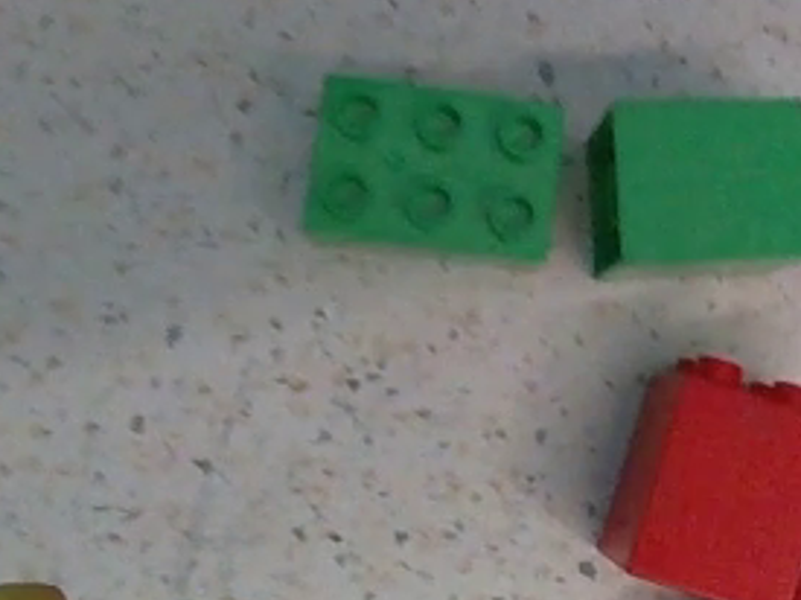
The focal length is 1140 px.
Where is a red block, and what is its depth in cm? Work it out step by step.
Position in the image: (720, 482)
Endpoints: (689, 592), (755, 384)
Size in the image = sqrt((755 - 689)^2 + (592 - 384)^2) = 218 px
Real size: about 4.0 cm
Distance from the camera = focal length * real size / size in the image = 1140 * 4.0 / 218 = 20.9 cm
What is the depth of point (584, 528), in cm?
23.5
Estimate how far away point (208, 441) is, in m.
0.227
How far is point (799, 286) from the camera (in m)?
0.249
